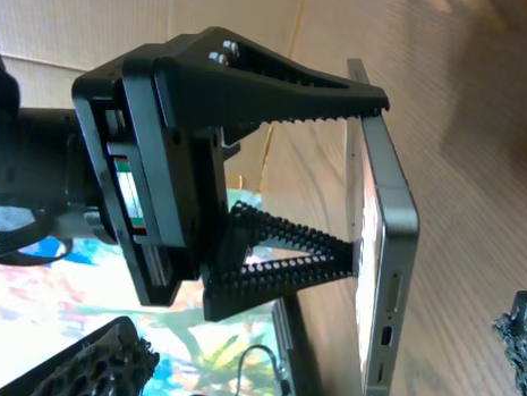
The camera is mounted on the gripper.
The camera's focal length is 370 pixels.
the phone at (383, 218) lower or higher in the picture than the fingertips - higher
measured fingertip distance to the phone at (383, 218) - 3.7 cm
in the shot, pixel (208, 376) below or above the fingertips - below
